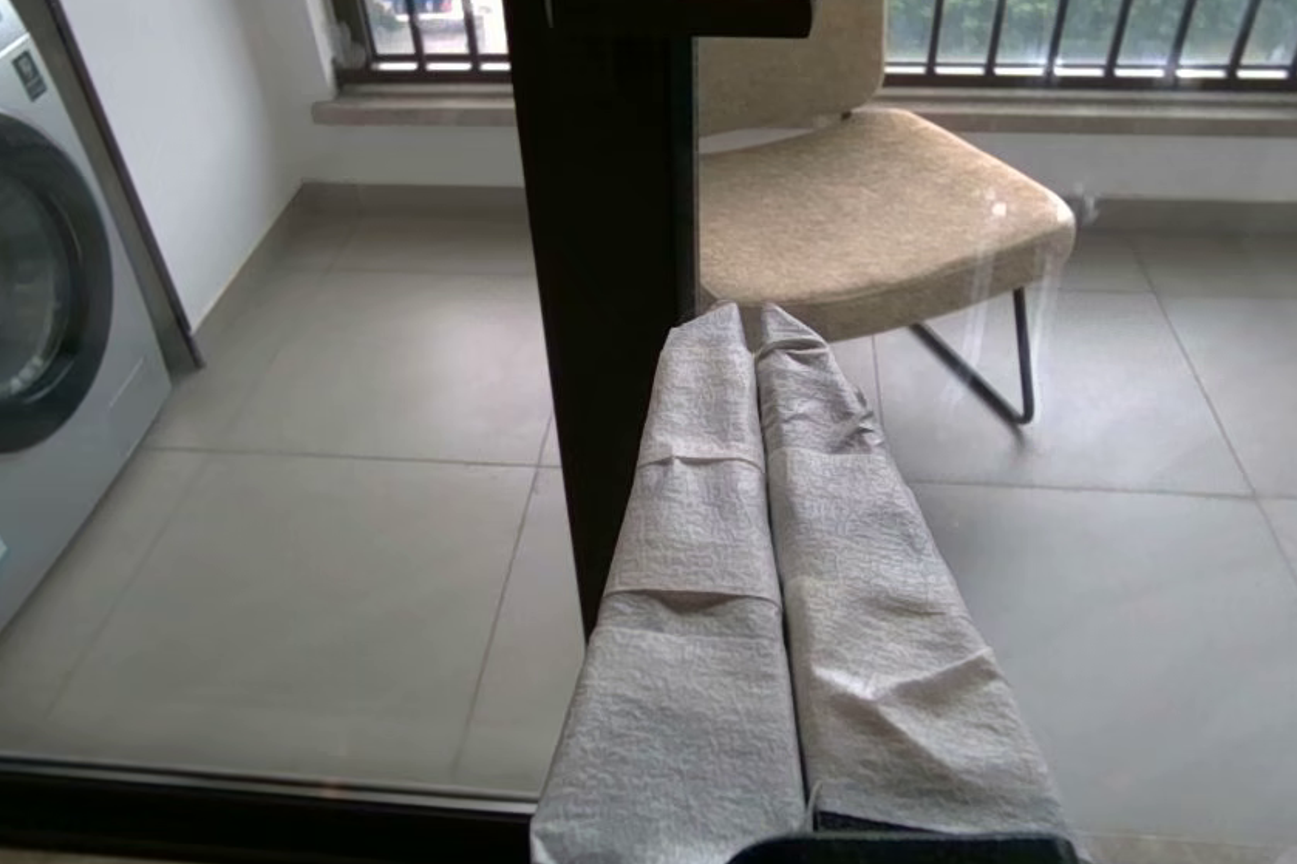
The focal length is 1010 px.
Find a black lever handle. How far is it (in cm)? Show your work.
Position in the image: (631, 13)
Opposite edges: (551, 10), (813, 13)
Size in pixels = √((813 - 551)² + (13 - 10)²) = 262 px
Physical size ≈ 11.7 cm
Distance = focal length × physical size / size in pixels = 1010 × 11.7 / 262 = 45.1 cm
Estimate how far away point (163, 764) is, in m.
1.317
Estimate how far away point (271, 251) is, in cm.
213.9
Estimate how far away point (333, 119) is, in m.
2.140
